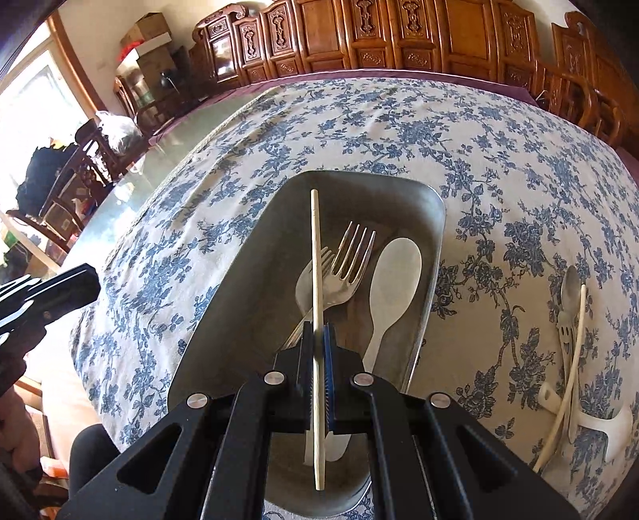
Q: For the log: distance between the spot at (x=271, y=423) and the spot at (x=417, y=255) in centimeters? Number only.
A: 14.0
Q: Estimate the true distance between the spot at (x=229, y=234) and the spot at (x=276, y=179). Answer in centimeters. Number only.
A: 9.2
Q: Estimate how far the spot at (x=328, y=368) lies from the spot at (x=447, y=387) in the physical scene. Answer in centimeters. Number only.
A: 9.9
